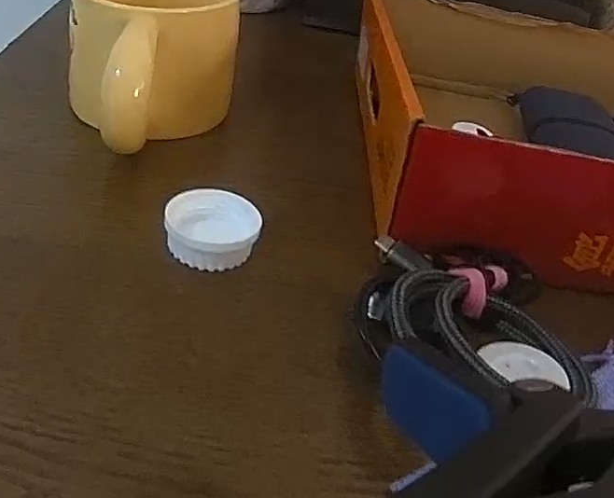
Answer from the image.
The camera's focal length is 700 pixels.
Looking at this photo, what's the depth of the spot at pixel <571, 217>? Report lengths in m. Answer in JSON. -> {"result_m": 0.298}
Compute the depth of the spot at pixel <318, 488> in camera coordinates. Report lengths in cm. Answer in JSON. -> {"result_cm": 21.5}
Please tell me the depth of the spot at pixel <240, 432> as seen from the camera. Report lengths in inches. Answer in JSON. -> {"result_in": 9.0}
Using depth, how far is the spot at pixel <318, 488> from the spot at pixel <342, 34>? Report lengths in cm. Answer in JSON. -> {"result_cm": 44.6}
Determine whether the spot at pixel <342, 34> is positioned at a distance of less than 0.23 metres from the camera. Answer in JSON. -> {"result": false}
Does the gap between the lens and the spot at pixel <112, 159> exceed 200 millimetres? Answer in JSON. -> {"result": true}
